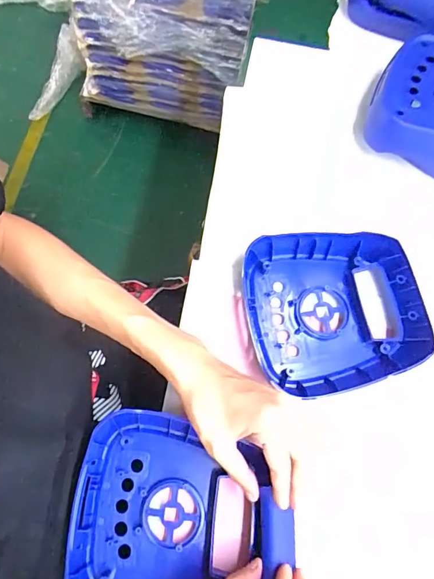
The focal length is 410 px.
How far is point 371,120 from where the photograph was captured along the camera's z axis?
51.1 centimetres

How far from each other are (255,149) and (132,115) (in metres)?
0.88

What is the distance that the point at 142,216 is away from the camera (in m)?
1.38

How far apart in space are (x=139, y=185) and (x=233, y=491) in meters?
1.18

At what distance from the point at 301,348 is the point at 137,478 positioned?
0.21 m

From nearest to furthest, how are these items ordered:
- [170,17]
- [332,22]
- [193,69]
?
[332,22] → [170,17] → [193,69]

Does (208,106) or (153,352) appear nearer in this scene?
(153,352)

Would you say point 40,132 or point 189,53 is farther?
point 40,132

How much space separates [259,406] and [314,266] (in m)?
0.20

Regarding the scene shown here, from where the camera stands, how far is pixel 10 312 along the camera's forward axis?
1.021 feet

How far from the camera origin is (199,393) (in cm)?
33.3

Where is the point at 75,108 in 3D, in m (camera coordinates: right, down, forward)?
(-0.514, -0.654, 1.412)

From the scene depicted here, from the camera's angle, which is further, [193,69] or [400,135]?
[193,69]

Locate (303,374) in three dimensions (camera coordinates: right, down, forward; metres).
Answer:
(0.086, 0.087, 0.425)

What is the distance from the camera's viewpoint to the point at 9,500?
1.012 ft

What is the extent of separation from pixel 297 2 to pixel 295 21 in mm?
40

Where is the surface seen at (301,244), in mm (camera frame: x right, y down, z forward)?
(91, -49, 455)

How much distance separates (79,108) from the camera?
138.6 cm

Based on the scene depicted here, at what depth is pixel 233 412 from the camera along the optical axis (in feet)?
1.07

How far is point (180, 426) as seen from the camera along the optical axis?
40.0 centimetres

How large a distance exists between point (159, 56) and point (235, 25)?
0.23 metres

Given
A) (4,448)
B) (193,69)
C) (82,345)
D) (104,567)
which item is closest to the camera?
(4,448)

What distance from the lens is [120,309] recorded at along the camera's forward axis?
35.2 cm
